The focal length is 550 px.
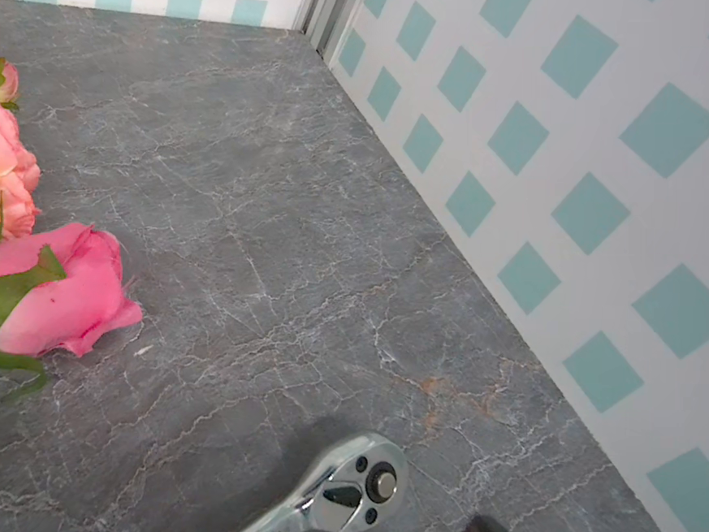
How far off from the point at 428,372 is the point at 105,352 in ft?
0.496

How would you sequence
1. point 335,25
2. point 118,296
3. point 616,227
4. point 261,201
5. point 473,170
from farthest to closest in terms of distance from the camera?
point 335,25, point 473,170, point 616,227, point 261,201, point 118,296

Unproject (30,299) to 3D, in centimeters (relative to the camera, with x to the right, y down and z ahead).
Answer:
(-10.2, 1.0, 15.3)

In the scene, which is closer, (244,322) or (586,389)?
(244,322)

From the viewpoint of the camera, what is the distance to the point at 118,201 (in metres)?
0.257

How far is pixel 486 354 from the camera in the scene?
1.014 feet

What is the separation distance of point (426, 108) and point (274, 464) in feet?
1.016

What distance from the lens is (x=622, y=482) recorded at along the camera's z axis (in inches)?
11.50

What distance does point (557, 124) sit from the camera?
0.371 m

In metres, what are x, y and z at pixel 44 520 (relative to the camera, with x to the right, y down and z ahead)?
(-0.096, 0.076, 0.152)

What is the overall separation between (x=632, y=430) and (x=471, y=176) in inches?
6.59

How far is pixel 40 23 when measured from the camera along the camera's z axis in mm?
324

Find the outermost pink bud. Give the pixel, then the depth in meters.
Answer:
(51, 291), 0.159 meters

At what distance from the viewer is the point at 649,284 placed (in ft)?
1.106

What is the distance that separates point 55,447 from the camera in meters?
0.167

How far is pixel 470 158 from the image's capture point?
0.419 meters

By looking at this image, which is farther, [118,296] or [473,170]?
[473,170]

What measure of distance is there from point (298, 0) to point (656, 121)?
29.7 centimetres
